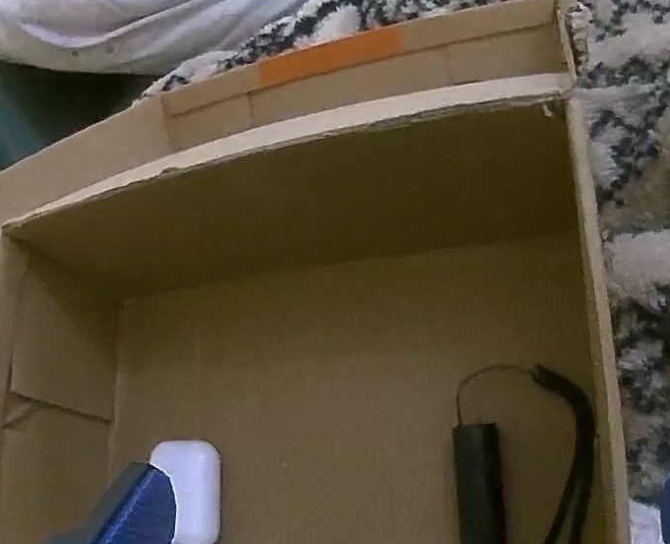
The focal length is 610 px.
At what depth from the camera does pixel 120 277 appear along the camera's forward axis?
0.35m

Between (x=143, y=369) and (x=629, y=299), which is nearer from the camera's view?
(x=629, y=299)

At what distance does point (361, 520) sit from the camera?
0.857 feet

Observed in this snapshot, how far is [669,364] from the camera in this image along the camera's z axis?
0.717 feet

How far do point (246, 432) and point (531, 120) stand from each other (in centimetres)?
20.8

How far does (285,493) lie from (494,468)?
0.11 m

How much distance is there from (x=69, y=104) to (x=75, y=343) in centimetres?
45.2

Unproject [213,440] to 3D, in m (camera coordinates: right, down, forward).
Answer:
(-0.066, 0.089, 0.312)

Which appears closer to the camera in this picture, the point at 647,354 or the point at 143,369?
the point at 647,354

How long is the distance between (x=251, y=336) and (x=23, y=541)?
0.17 metres

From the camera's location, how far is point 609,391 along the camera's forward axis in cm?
14.6

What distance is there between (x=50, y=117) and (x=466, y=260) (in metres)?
0.56

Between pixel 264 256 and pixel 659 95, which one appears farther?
pixel 264 256

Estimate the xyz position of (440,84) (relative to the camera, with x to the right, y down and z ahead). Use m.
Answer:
(0.064, -0.119, 0.366)

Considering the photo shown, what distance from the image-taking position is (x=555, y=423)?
0.24m

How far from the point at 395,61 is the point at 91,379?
0.27 m

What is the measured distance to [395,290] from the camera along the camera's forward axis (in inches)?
11.72

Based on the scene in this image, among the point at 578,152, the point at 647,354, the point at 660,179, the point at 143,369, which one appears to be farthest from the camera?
the point at 143,369

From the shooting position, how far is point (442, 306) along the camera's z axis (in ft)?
0.93

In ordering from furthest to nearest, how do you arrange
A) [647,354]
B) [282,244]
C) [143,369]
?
1. [143,369]
2. [282,244]
3. [647,354]

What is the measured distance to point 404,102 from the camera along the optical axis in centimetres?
21.7

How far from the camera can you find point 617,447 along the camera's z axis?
140 mm

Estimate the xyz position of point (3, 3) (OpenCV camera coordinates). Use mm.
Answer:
(-335, -263, 492)
